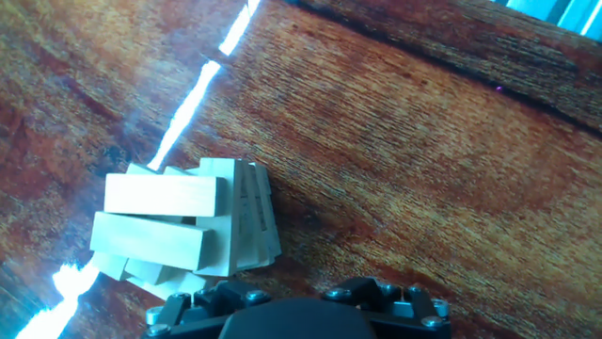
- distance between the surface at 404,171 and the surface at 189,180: 16.9 centimeters
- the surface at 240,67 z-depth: 37.7 centimeters
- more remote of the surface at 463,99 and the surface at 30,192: the surface at 30,192
